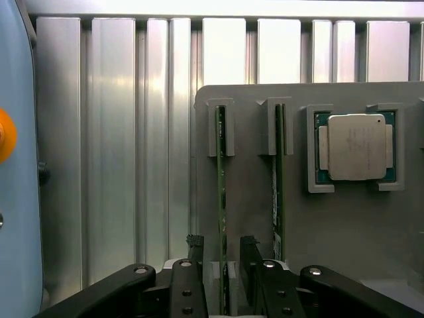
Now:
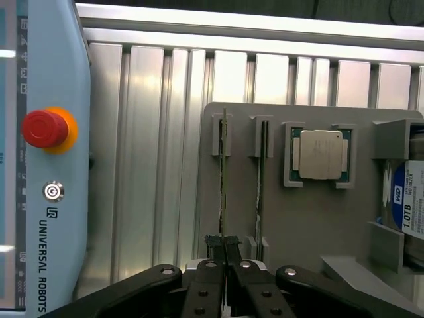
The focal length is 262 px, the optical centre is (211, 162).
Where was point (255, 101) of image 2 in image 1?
[260, 83]
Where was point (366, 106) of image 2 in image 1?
[407, 79]
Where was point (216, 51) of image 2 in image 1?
[204, 18]
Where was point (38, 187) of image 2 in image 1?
out of view
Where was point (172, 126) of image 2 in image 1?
[152, 121]
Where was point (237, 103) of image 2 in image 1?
[238, 84]
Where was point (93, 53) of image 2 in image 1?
[41, 30]
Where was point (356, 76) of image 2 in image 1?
[390, 42]
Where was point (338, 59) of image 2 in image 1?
[367, 20]
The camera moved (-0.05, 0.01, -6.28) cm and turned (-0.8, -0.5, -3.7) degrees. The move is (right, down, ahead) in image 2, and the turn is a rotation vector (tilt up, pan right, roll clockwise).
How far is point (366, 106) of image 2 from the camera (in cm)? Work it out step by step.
Same point in image 1: (407, 79)
Lens distortion: small
With the camera's turn undone = (407, 79) rotated by (0.8, 0.5, 3.7) degrees = (417, 87)
Shift in x = 417 − 366 = 51 px
Pixels from centre = 417 − 211 = 206 px
Depth = (focal length × move right − pixels from centre × move ahead) / shift = (262 × (-0.05) − 206 × (-6.28)) / 51 = (-13.1 − (-1293.68)) / 51 = 1280.58 / 51 = 25.1 cm
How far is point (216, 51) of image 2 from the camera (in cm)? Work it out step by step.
Same point in image 1: (204, 18)
Lens distortion: small
With the camera's turn undone = (204, 18) rotated by (0.8, 0.5, 3.7) degrees = (216, 13)
Shift in y = 13 − 51 = -38 px
Pixels from centre = 13 − 162 = -149 px
Depth = (focal length × move down − pixels from centre × move ahead) / shift = (262 × 0.01 − (-149) × (-6.28)) / (-38) = (2.62 − 935.72) / (-38) = -933.1 / (-38) = 24.6 cm
